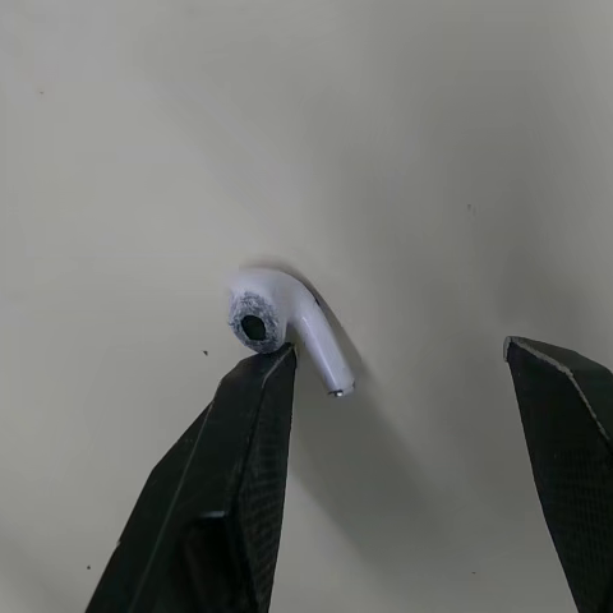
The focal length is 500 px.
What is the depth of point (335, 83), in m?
0.089
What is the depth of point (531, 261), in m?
0.101
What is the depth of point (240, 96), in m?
0.090
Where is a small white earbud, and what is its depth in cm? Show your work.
Position in the image: (281, 326)
Opposite edges: (230, 289), (341, 351)
Size in the image = √((341 − 230)² + (351 − 289)²) = 127 px
Actual size ≈ 2.6 cm
Depth = focal length × actual size ÷ size in the image = 500 × 2.6 ÷ 127 = 10.2 cm
